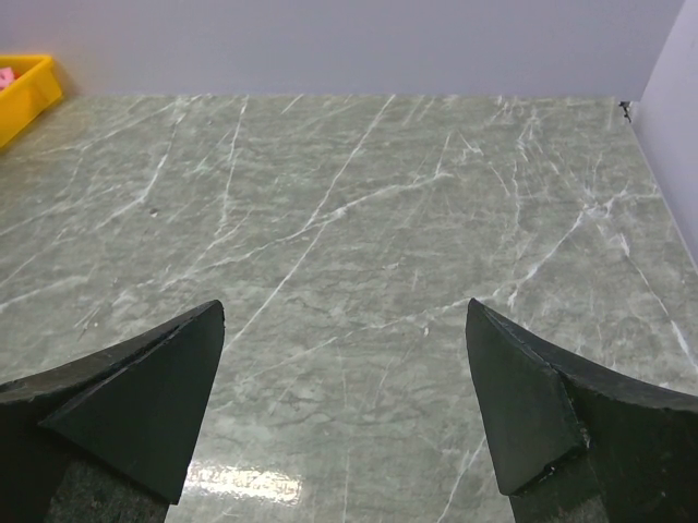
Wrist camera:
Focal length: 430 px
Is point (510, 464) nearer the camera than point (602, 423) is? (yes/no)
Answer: no
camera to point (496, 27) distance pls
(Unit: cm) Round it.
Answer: 58cm
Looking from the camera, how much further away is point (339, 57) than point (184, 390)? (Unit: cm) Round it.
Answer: 53cm
